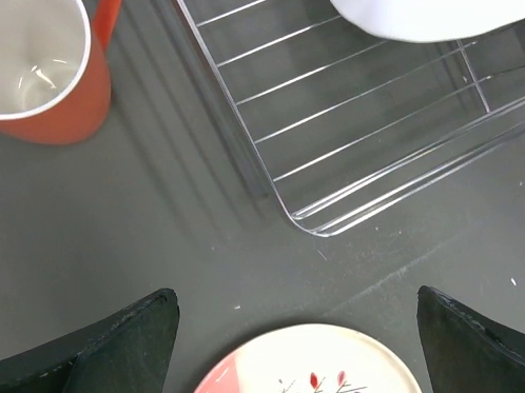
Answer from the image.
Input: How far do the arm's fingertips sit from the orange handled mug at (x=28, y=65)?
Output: 25.5 centimetres
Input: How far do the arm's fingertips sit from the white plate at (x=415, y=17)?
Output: 23.2 centimetres
